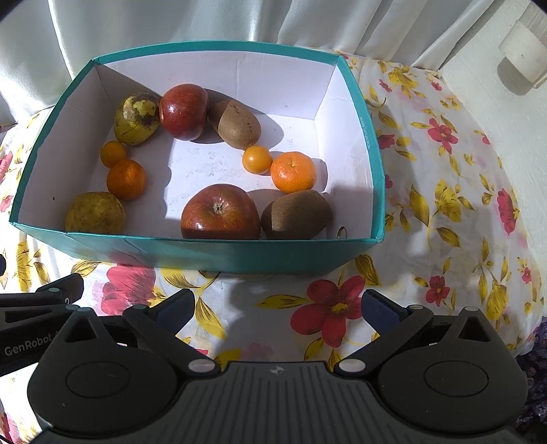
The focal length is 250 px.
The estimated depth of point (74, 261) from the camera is 21.1cm.
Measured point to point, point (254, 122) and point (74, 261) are 24.9cm apart.
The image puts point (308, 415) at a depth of 3.8cm.
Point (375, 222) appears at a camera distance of 15.7cm.
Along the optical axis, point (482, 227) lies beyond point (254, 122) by 4.3cm.
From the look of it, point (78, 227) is 17.5cm from the camera.
